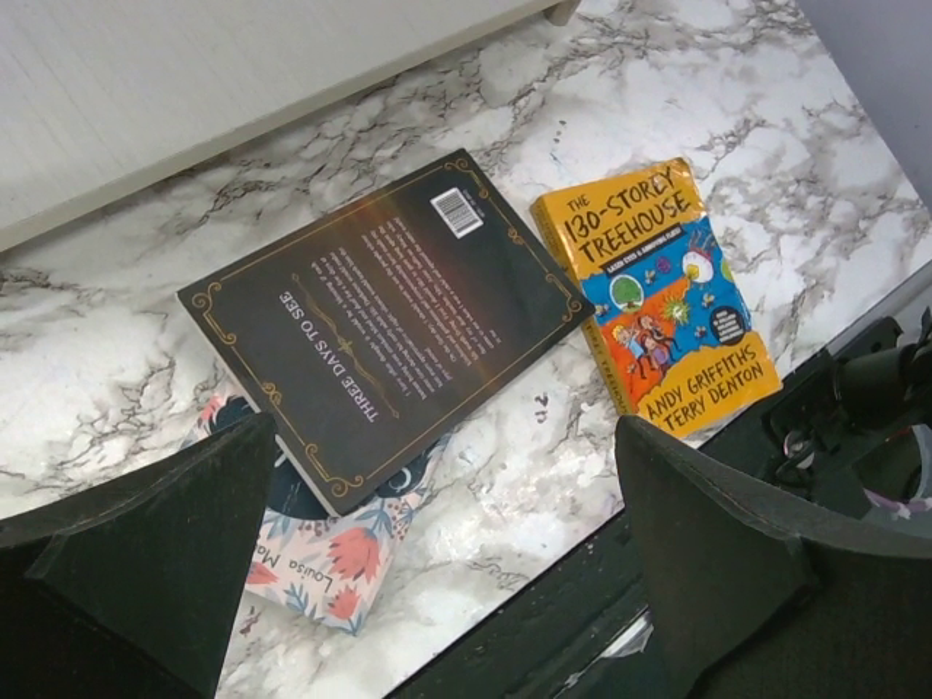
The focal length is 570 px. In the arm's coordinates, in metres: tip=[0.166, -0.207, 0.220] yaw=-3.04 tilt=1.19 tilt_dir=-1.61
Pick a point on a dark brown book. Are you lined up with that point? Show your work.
Dark brown book: pixel (376, 324)
Going straight down, the gripper lands at: (353, 480)
Offset right in the image ≈ 0.008 m
Offset up in the image ≈ 0.090 m
Image right, in the arm's axes = (cos(yaw), sin(yaw)) = (cos(-3.04), sin(-3.04)) = (-0.995, -0.101)
Image up, in the arm's axes = (-sin(yaw), cos(yaw)) = (0.101, -0.995)
Move = offset right · image right + offset up · image up = 0.008 · (-0.995, -0.101) + 0.090 · (0.101, -0.995) = (0.001, -0.090) m
Goal = tip + move = (0.166, -0.207) + (0.001, -0.090) = (0.167, -0.297) m
Length of the move = √(0.001² + (-0.090)²) = 0.090 m
Lined up (within 0.02 m)? 0.090 ≥ 0.02, so no
